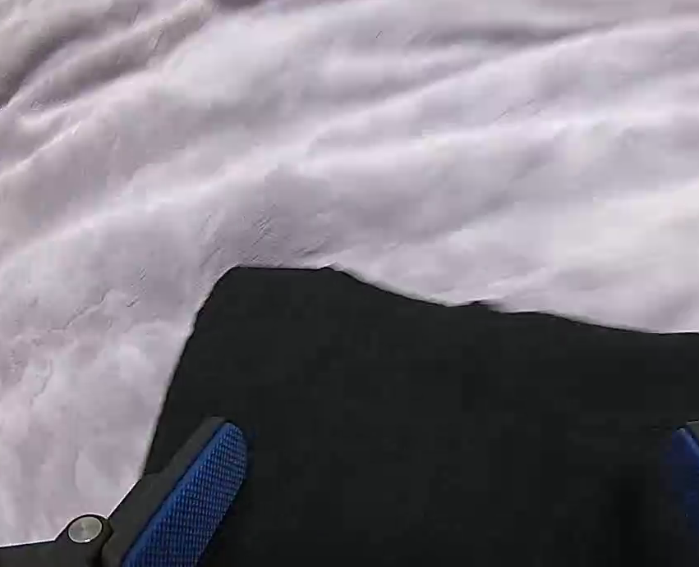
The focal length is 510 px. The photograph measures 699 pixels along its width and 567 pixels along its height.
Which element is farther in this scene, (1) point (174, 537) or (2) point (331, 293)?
(2) point (331, 293)

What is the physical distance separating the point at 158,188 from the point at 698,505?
0.791 ft

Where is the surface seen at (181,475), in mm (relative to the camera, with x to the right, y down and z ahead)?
(-34, 37, 92)

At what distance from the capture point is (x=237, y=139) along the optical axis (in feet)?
0.795

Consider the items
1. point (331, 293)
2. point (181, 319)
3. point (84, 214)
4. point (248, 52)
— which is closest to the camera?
point (331, 293)

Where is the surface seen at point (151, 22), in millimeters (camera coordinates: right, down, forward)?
(-154, -186, 319)

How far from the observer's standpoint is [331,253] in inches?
7.95

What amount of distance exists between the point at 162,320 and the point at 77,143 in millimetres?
136

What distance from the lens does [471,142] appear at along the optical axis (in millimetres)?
216

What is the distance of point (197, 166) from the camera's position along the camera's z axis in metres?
0.235

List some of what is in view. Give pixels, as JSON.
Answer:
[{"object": "pants", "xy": [531, 454]}]

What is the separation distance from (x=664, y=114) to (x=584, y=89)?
4.4 cm

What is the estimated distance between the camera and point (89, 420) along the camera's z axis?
0.576 feet

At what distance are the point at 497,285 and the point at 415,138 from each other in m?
0.085

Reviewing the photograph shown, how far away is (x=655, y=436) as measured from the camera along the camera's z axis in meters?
0.107

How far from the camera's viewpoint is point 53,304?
0.682 ft

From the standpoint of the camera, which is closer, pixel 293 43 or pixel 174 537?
pixel 174 537

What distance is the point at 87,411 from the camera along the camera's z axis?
0.584 feet
